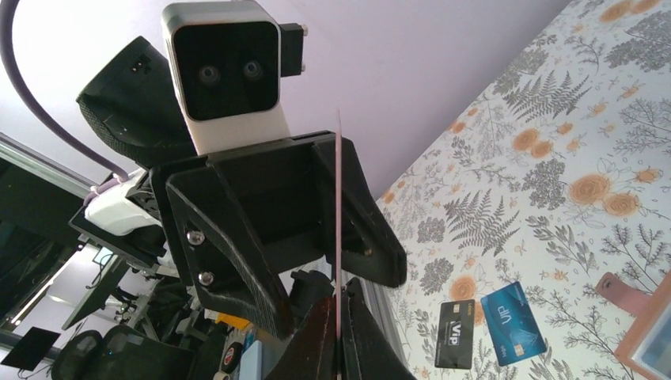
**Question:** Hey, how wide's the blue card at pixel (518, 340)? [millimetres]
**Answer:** 50 millimetres

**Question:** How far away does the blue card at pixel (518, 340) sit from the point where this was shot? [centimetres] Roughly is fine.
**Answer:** 36 centimetres

